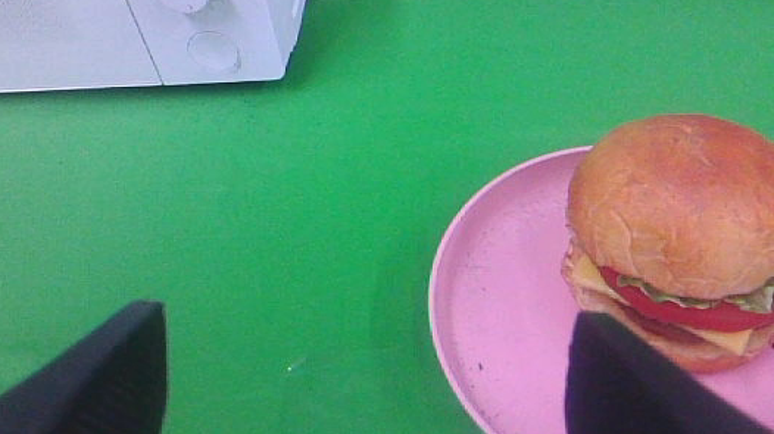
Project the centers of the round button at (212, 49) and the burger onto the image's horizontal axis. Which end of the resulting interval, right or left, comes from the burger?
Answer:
right
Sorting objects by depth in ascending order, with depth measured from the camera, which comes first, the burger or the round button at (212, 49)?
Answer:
the burger
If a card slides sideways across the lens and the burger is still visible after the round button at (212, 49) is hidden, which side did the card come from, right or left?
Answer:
left
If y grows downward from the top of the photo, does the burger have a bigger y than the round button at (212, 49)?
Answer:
yes
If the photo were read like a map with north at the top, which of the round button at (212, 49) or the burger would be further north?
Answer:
the round button
